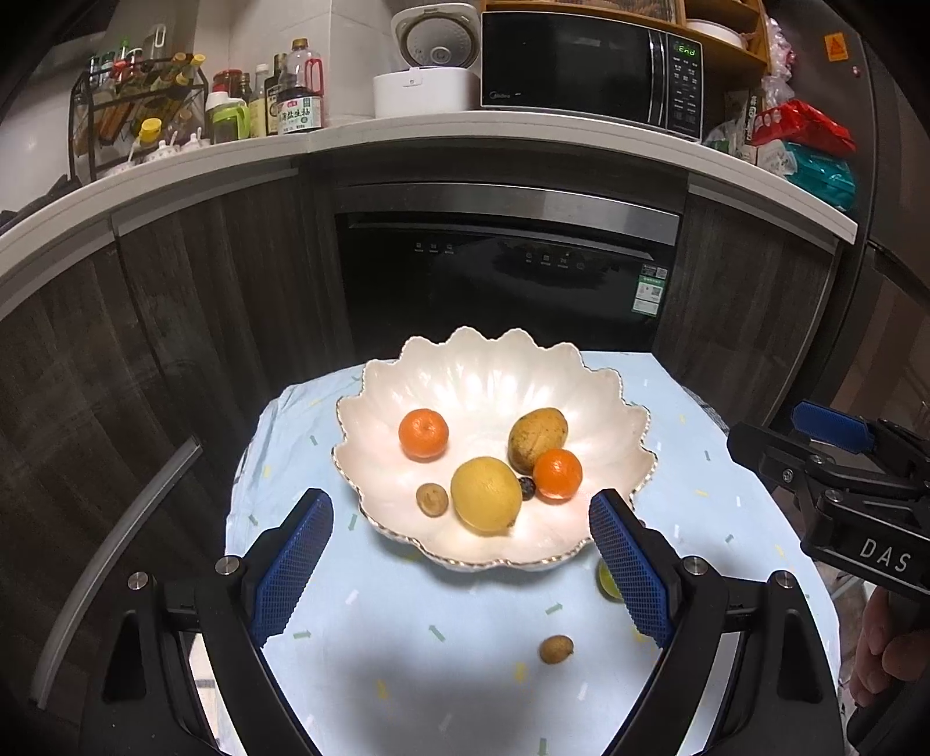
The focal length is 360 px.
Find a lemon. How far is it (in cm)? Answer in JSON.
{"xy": [486, 496], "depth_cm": 25.6}
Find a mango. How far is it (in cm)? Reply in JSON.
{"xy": [536, 439], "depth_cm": 32.2}
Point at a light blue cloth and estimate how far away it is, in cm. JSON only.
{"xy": [407, 634], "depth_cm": 21.5}
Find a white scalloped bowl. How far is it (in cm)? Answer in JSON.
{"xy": [494, 378], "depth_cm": 41.1}
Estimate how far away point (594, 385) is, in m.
0.365
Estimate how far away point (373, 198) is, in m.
0.537
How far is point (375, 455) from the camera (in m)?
0.318
